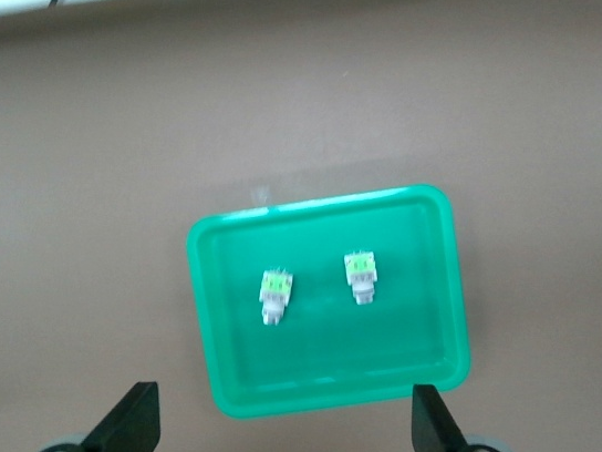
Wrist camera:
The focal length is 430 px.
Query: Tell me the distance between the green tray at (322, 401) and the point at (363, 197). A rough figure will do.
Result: Around 10 in.
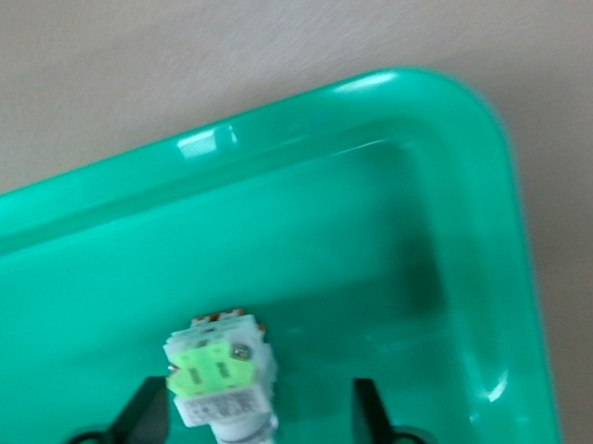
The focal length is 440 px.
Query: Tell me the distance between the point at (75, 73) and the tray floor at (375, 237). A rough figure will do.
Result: Around 5 in.
